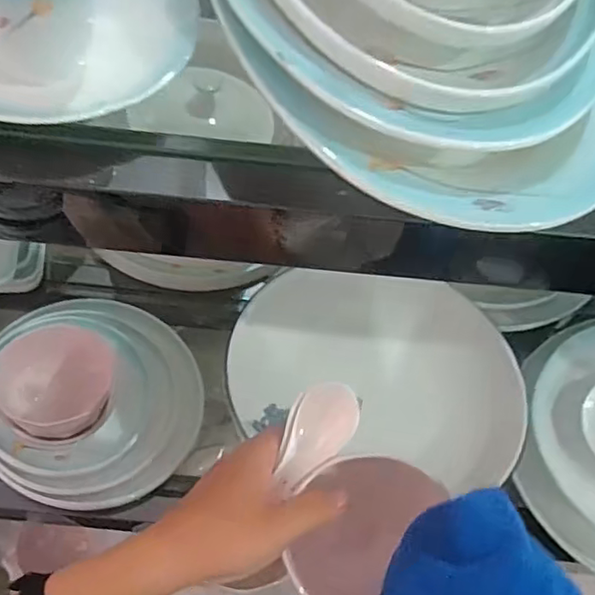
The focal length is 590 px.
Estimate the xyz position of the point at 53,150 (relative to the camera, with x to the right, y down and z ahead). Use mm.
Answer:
(-180, -104, 420)

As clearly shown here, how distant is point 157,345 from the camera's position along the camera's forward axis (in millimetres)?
619

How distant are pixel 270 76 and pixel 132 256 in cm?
45.1

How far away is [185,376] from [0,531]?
377mm

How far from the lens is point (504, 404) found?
58.3cm

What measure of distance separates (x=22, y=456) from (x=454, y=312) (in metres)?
0.443

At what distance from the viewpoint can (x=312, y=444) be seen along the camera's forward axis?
38.6 cm

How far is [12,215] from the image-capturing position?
164.7 cm

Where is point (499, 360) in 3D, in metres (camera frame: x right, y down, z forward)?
(0.174, 0.067, 0.604)

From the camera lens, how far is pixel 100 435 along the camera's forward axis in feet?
1.850

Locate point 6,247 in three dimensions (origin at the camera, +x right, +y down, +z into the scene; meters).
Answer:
(-0.331, -0.057, 0.628)

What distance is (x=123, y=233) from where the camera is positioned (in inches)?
31.20

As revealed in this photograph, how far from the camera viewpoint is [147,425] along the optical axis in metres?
0.581

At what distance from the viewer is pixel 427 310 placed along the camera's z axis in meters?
0.631

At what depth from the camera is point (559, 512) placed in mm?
655
